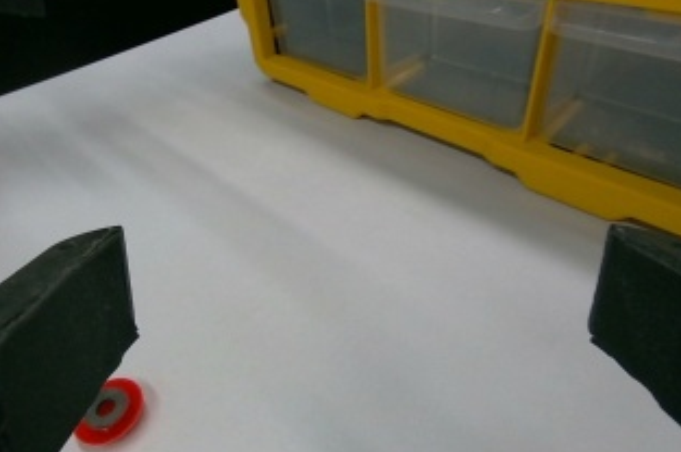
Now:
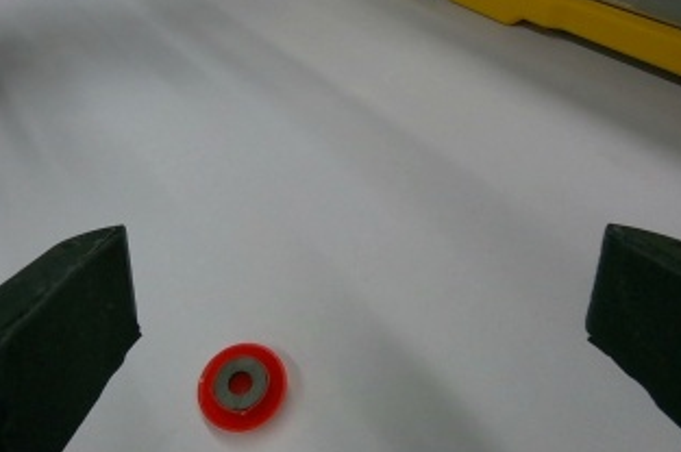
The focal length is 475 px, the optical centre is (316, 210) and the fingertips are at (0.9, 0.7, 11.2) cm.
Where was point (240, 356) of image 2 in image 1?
[108, 388]
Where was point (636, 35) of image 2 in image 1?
[435, 122]
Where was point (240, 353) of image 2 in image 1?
[108, 385]
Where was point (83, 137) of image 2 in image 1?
out of view
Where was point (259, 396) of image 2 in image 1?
[119, 416]
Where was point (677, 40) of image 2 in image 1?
[459, 124]
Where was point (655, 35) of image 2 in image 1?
[446, 121]
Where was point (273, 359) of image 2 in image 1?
[135, 388]
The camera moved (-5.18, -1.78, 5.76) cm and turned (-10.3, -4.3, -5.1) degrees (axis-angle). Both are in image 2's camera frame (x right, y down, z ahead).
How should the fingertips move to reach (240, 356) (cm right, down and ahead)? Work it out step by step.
Match in image 1: (108, 388)
Lens distortion: small
With the camera's turn undone = (108, 388) rotated by (10.3, 4.3, 5.1) degrees = (147, 276)
Disparity in x = 147 − 240 = -93 px
Pixels from centre = 147 − 316 = -169 px
Depth = (focal length × move right − pixels from centre × move ahead) ÷ disparity = (475 × (-5.18) − (-169) × 5.76) ÷ (-93) = (-2460.5 − (-973.44)) ÷ (-93) = -1487.06 ÷ (-93) = 16.0 cm
Right of the camera = (x − centre x) × depth ÷ focal length = (240 − 316) × 16.0 ÷ 475 = -2.6 cm
Down from the camera = (y − centre y) × depth ÷ focal length = (356 − 210) × 16.0 ÷ 475 = 4.9 cm
Offset = (right, down, depth) − fingertips = (-2.6, 4.9, 16.0) − (0.9, 0.7, 11.2) = (-3.5, 4.2, 4.8) cm
Would the fingertips close on that exact spot? no
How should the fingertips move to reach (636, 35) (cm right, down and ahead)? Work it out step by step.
Match in image 1: (435, 122)
Lens distortion: small
With the camera's turn undone = (435, 122) rotated by (10.3, 4.3, 5.1) degrees = (493, 40)
Disparity in x = 493 − 636 = -143 px
Pixels from centre = 493 − 316 = 177 px
Depth = (focal length × move right − pixels from centre × move ahead) ÷ disparity = (475 × (-5.18) − 177 × 5.76) ÷ (-143) = (-2460.5 − 1019.52) ÷ (-143) = -3480.02 ÷ (-143) = 24.3 cm
Right of the camera ≈ 16.5 cm
Down from the camera ≈ -9.1 cm
Offset = (right, down, depth) − fingertips = (16.5, -9.1, 24.3) − (0.9, 0.7, 11.2) = (15.6, -9.8, 13.1) cm
Would the fingertips close on that exact spot? no
